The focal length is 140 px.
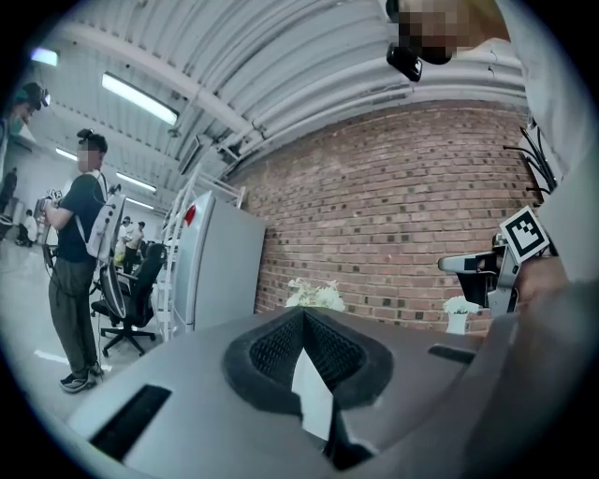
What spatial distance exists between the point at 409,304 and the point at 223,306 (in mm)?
1110

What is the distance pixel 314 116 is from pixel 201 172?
1229 millimetres

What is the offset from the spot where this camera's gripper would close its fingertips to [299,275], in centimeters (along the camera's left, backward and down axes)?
(1.6, -87.3, 21.4)

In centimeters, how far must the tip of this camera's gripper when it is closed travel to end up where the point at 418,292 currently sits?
78.1

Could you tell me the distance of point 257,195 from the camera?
152.1cm

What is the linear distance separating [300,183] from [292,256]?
2.093ft

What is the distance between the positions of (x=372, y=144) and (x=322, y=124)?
68.4cm

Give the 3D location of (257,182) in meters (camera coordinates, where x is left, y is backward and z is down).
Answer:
(0.507, -1.594, -0.662)

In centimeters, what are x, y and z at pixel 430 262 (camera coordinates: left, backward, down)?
(-66.9, -56.5, 12.6)

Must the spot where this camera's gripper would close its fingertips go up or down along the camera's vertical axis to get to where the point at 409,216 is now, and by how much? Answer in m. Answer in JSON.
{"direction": "up", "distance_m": 0.174}

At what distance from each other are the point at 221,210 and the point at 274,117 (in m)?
1.18

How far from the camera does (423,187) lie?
653 mm

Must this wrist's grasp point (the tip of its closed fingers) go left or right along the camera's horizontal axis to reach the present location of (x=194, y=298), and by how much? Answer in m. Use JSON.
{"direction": "left", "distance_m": 0.628}

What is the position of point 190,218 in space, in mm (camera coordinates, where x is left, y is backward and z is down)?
(769, -842, -137)

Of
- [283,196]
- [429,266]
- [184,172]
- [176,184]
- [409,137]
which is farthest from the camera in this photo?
[176,184]

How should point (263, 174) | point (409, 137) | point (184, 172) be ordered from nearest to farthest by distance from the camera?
point (409, 137)
point (263, 174)
point (184, 172)

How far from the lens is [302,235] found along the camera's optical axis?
1050 mm

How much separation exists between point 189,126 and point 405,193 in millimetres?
2747

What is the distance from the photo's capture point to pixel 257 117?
1.16 m

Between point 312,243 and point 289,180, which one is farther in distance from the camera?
point 289,180

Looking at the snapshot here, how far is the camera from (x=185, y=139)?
1647 mm

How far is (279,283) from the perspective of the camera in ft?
3.47

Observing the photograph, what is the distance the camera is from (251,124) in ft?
4.01

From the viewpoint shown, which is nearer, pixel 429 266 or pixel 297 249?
pixel 429 266

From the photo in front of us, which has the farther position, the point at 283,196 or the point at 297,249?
the point at 283,196

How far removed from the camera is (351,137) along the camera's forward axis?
3.353ft

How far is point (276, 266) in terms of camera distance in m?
1.12
